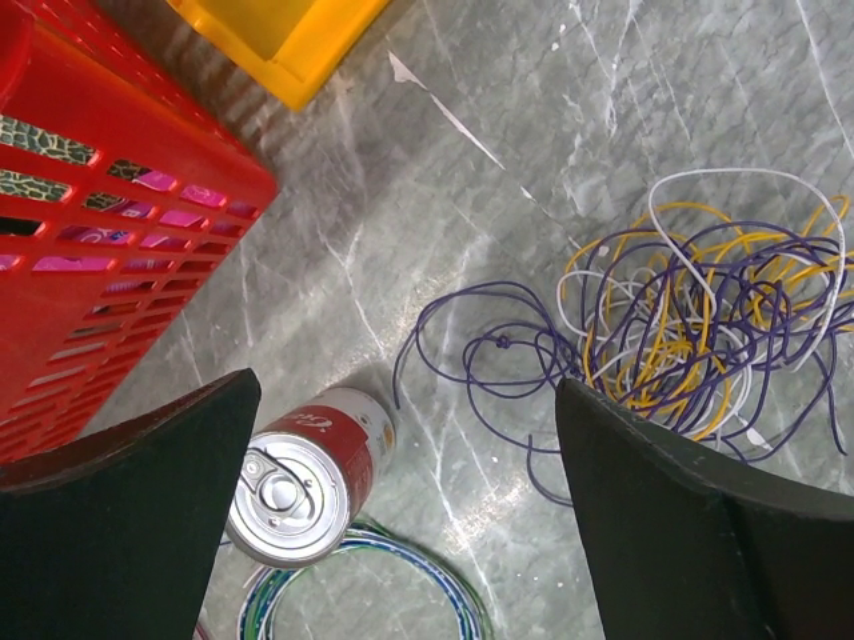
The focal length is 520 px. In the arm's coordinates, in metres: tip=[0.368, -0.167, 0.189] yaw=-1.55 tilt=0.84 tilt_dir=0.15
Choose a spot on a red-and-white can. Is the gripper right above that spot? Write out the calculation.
Red-and-white can: at (312, 466)
Where the gripper would land: (460, 339)
Gap right in the picture ≈ -0.059 m
Gap up in the picture ≈ -0.053 m
Picture right, in the arm's axes = (cos(yaw), sin(yaw)) = (cos(-1.55), sin(-1.55)) = (0.021, -1.000)
Picture up, in the arm's axes = (-sin(yaw), cos(yaw)) = (1.000, 0.021)
Move = gap right × picture right + gap up × picture up = -0.059 × (0.021, -1.000) + (-0.053) × (1.000, 0.021) = (-0.054, 0.058) m
Goal = tip + move = (0.368, -0.167) + (-0.054, 0.058) = (0.314, -0.109) m
Distance to move = √((-0.054)² + 0.058²) = 0.079 m
Lined up (within 0.02 m)? 0.079 ≥ 0.02, so no
